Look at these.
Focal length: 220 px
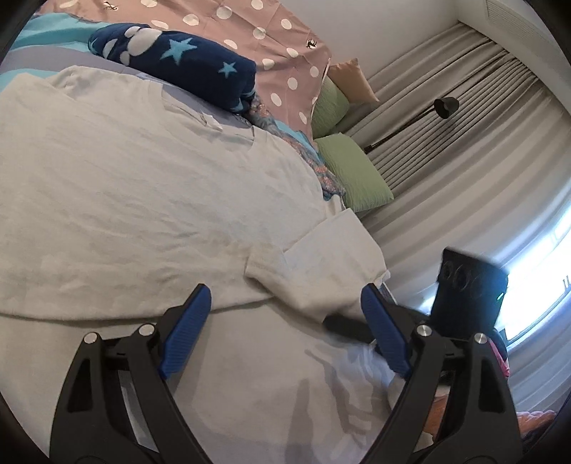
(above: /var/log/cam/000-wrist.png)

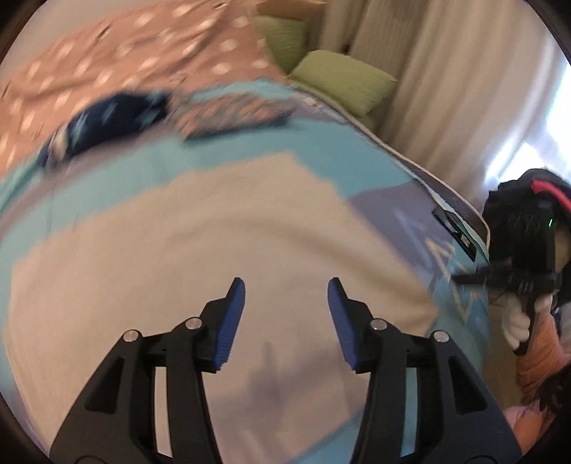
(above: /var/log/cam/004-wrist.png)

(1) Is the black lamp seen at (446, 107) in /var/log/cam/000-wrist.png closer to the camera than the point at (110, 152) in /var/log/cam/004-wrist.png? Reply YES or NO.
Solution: NO
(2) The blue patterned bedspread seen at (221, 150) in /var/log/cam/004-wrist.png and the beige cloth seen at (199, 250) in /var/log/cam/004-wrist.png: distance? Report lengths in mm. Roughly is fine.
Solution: 171
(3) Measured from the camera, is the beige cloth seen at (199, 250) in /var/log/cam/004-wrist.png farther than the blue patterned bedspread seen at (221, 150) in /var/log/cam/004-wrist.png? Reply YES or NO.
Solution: NO
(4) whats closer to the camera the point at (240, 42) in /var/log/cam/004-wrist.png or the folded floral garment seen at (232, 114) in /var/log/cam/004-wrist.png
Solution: folded floral garment seen at (232, 114) in /var/log/cam/004-wrist.png
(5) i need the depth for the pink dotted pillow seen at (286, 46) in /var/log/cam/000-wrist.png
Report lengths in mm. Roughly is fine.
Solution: 811
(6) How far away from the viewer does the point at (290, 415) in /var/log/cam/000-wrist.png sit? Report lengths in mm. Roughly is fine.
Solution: 103
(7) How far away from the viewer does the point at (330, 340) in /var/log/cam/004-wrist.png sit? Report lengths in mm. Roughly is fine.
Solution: 165
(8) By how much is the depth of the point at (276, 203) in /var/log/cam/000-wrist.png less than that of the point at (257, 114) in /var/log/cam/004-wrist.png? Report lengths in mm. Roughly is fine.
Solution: 116
